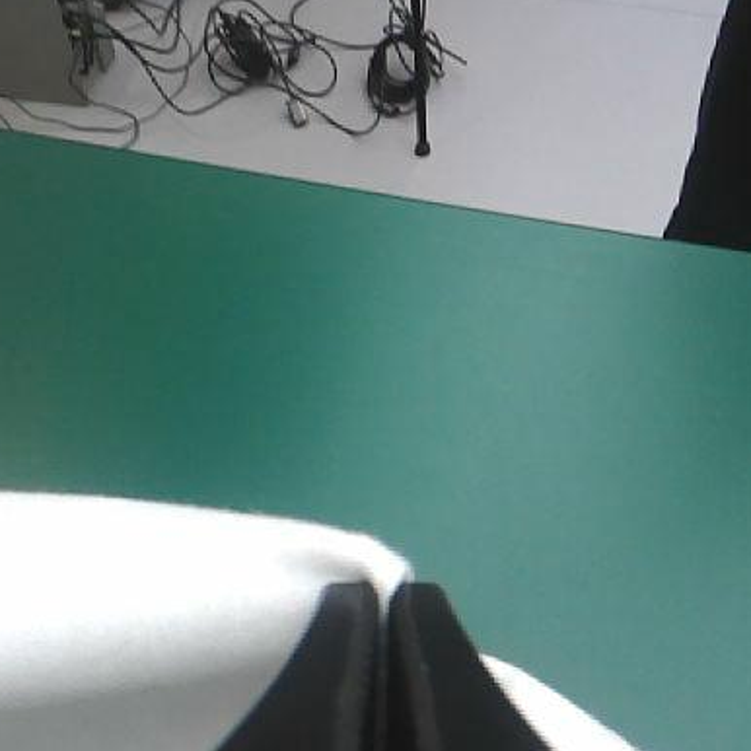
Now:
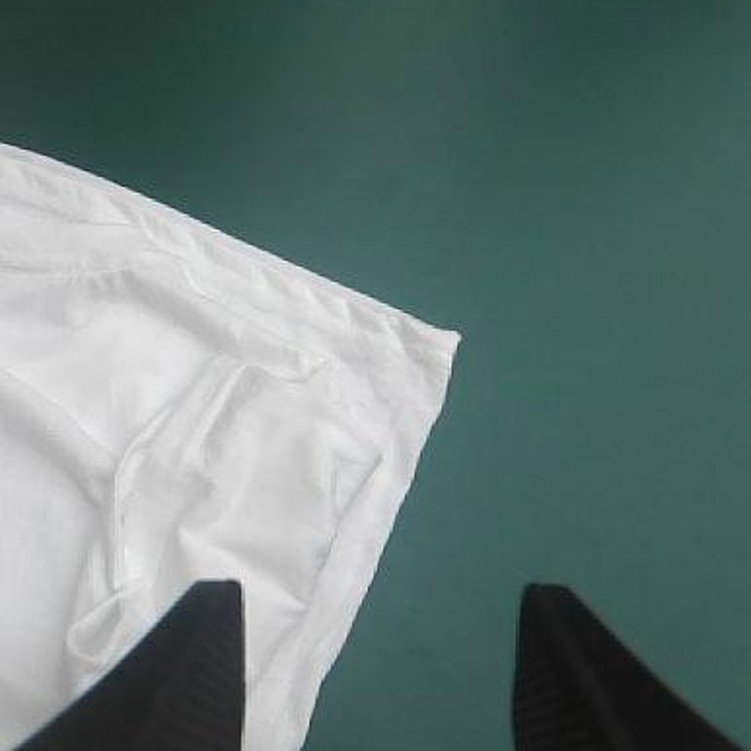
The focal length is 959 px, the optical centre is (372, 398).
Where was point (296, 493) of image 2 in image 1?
hidden
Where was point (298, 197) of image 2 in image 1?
[349, 491]
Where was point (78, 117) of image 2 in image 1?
[171, 452]
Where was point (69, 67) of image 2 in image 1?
[162, 414]
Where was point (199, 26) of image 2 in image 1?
[261, 369]
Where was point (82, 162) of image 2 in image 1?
[175, 486]
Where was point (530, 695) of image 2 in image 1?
on the gripper
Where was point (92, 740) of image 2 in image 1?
on the gripper
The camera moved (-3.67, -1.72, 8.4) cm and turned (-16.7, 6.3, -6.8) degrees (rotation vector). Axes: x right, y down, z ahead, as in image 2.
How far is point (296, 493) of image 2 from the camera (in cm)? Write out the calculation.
Same point in image 1: hidden, so can't triangulate
Estimated depth ~ 42.6 cm
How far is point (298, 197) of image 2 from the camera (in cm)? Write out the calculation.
Same point in image 1: (349, 491)
Lens distortion: small
With the camera's turn undone = (349, 491) rotated by (16.7, -6.3, 6.8) degrees = (247, 199)
Parallax in x = 247 - 298 = -51 px
Pixels from centre = 247 - 372 = -125 px
Depth = (focal length * move right - pixels from centre * move ahead) / parallax = (959 * (-3.67) - (-125) * 8.4) / (-51) = (-3519.53 - (-1050)) / (-51) = -2469.53 / (-51) = 48.4 cm
